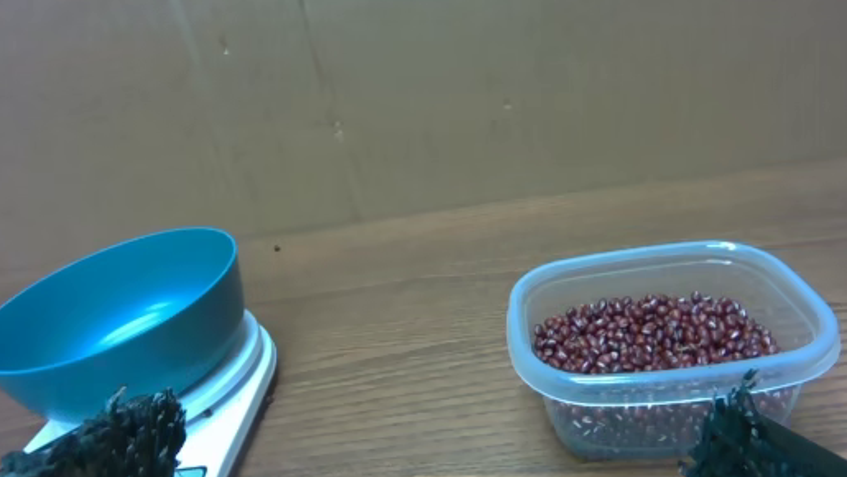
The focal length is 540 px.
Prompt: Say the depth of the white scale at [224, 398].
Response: It's about 35.4 centimetres away.

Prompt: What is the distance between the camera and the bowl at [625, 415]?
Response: Roughly 25.4 centimetres from the viewpoint.

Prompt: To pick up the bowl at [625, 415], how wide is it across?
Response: That'd be about 15.2 centimetres.

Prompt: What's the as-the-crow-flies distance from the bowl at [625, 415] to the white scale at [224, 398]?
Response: approx 25.5 centimetres

